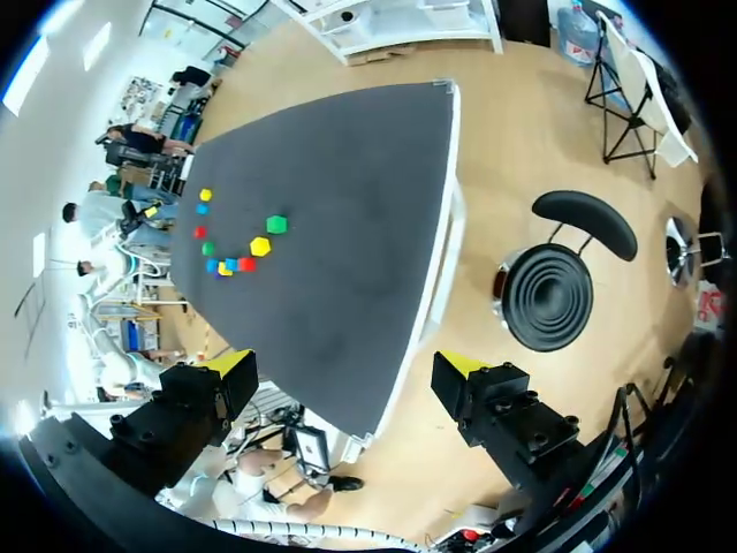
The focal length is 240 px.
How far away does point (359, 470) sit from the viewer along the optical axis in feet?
3.688

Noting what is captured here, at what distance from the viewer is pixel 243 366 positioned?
0.091m

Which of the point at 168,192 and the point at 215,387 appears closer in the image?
the point at 215,387

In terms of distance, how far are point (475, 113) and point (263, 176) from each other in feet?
3.438

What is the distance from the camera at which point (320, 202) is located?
0.465 m

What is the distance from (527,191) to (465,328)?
25.64 inches

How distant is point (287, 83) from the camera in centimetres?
177.2

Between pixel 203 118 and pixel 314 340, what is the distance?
448.3 centimetres

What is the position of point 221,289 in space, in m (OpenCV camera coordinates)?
(-0.399, 0.065, 0.663)

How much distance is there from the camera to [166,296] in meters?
2.824

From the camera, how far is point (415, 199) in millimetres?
363

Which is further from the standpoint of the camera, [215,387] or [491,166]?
[491,166]

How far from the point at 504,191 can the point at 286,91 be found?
203.7 centimetres

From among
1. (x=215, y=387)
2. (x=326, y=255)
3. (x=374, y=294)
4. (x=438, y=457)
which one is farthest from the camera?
(x=438, y=457)

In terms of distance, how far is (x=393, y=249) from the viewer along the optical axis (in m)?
0.377

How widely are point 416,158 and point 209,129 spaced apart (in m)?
3.713

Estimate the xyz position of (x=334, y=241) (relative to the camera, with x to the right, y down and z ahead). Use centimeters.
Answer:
(-3.3, -4.9, 43.9)

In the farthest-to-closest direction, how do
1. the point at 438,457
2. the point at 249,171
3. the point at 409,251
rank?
1. the point at 438,457
2. the point at 249,171
3. the point at 409,251

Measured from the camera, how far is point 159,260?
207.7 cm

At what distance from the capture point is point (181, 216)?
95.4cm

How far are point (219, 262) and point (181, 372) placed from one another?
2.297 feet

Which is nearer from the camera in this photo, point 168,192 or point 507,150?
point 507,150

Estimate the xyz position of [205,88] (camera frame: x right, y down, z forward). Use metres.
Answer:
(-2.421, -2.965, 2.603)
